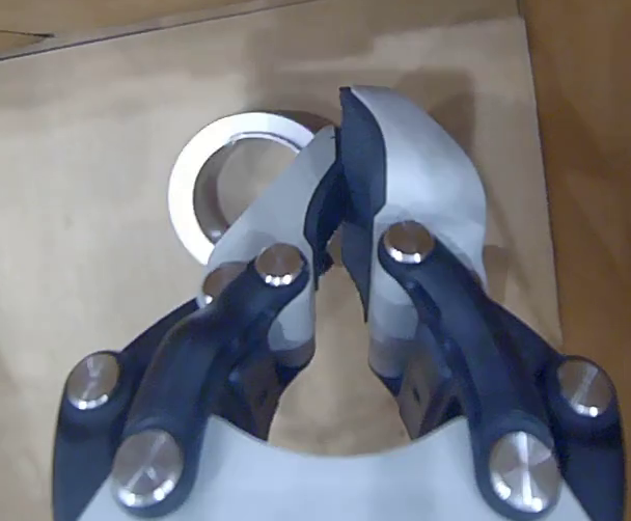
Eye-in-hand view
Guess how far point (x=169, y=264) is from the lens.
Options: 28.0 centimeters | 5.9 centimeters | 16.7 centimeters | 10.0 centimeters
16.7 centimeters

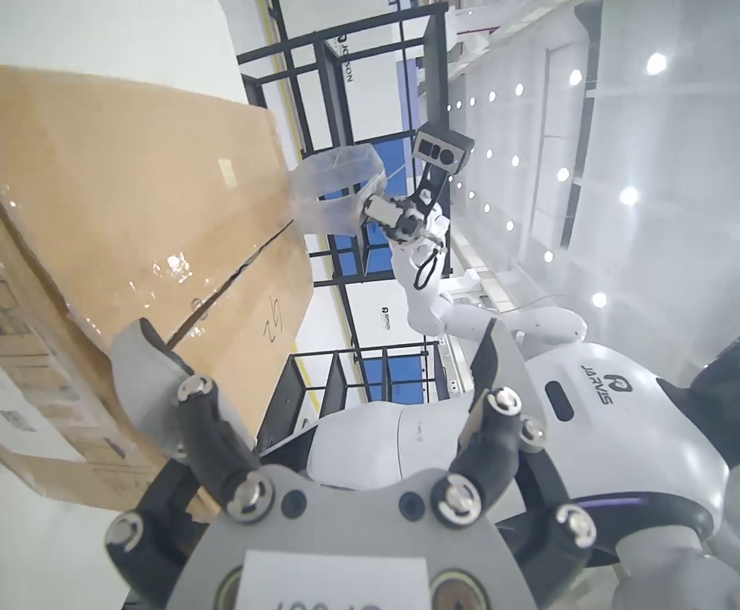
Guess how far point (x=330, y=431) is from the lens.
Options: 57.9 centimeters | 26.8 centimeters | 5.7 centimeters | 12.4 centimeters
57.9 centimeters

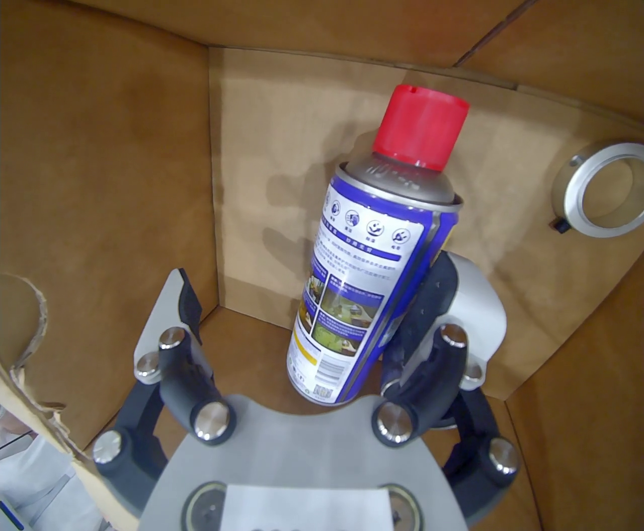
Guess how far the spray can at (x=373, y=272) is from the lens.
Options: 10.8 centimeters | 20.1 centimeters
10.8 centimeters

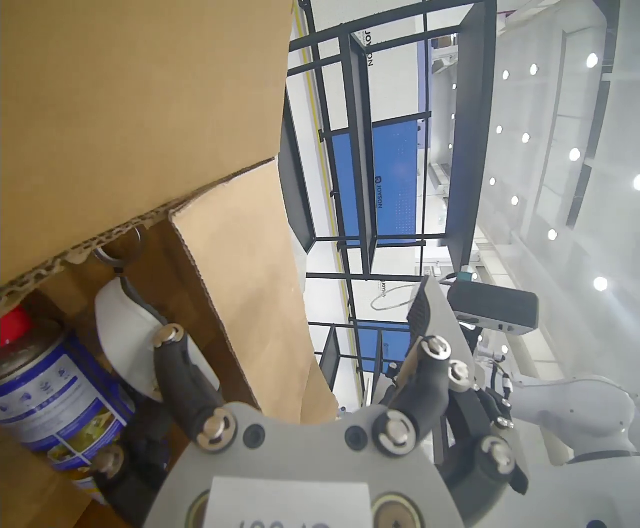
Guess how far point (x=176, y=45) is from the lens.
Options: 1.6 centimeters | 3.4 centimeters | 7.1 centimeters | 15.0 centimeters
7.1 centimeters

